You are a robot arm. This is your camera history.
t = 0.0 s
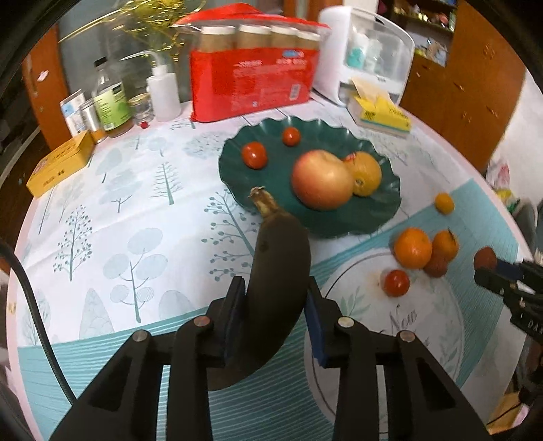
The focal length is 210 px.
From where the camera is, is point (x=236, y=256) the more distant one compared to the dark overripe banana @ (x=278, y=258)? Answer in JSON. {"result": true}
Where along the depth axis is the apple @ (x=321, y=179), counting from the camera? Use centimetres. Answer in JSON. {"result_cm": 18.4}
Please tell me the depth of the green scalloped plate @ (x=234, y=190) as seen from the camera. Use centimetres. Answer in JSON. {"result_cm": 21.0}
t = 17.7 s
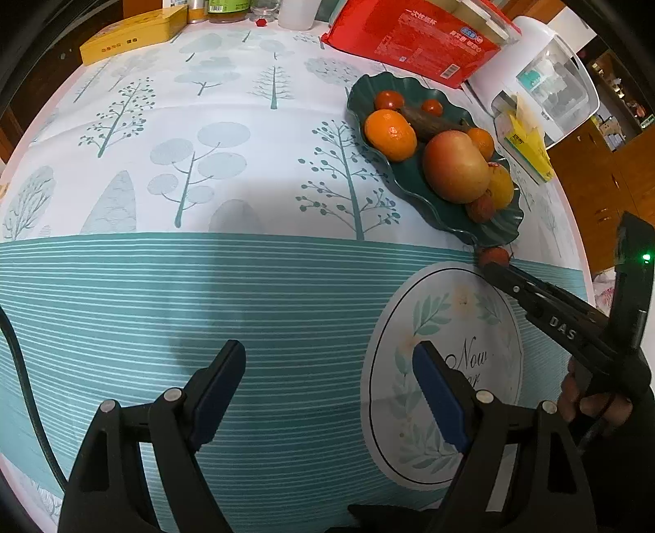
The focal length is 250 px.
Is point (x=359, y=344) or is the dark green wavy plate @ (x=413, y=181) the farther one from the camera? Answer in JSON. {"result": "dark green wavy plate @ (x=413, y=181)"}
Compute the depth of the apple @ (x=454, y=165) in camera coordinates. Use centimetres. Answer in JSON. {"result_cm": 16.6}
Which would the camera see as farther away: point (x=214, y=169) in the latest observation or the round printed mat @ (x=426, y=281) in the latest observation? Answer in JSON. {"result": "round printed mat @ (x=426, y=281) in the latest observation"}
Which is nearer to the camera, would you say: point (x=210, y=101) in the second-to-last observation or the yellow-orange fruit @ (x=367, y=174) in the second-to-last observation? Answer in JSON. {"result": "yellow-orange fruit @ (x=367, y=174) in the second-to-last observation"}
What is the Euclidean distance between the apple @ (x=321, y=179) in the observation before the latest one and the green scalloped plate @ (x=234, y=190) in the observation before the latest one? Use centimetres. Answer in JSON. {"result_cm": 8.8}
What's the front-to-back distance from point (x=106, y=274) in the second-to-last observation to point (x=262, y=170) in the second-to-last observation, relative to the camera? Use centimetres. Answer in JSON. {"result_cm": 9.0}
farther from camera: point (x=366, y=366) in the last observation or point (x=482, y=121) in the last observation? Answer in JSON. {"result": "point (x=482, y=121) in the last observation"}
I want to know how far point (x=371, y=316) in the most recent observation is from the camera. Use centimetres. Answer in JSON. {"result_cm": 16.5}
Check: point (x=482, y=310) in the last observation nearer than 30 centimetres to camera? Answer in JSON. {"result": true}
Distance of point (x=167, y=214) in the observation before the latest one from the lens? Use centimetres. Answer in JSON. {"result_cm": 22.0}
